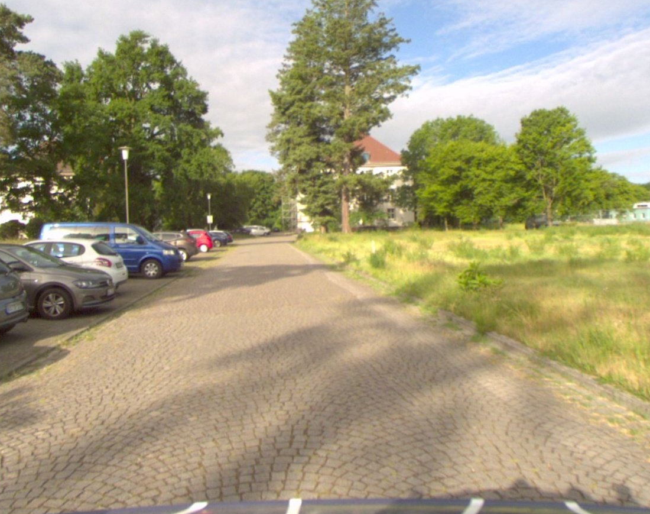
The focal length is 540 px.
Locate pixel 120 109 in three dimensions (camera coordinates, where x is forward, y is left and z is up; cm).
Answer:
(6032, 2371, 1710)

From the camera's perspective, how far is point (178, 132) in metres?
63.6

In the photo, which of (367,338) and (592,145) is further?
(592,145)

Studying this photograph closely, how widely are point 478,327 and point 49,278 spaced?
25.2 feet

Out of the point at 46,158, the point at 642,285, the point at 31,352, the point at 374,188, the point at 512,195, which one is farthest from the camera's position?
the point at 374,188

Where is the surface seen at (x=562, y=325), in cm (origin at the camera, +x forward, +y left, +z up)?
(836, -354, -101)

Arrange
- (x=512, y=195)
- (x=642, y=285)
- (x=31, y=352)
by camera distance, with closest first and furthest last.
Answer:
(x=31, y=352)
(x=642, y=285)
(x=512, y=195)

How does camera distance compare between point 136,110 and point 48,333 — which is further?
point 136,110

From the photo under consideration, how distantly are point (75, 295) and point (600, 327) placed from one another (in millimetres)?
8841

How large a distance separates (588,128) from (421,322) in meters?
47.1

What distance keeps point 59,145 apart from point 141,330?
53847 millimetres

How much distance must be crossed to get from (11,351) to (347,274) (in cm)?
1244

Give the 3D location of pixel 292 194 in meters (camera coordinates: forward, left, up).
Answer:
(64.08, 4.07, 7.56)

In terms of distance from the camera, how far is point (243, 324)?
9.35m

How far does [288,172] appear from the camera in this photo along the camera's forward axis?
64.5 metres

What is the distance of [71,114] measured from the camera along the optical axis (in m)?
52.7

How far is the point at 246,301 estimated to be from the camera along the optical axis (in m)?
12.2

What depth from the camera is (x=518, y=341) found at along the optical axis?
23.7 ft

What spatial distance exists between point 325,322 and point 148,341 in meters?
3.04

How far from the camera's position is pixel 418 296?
11.5 m

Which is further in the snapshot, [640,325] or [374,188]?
[374,188]

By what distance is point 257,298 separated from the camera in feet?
40.6

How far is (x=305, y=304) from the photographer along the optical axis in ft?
38.5
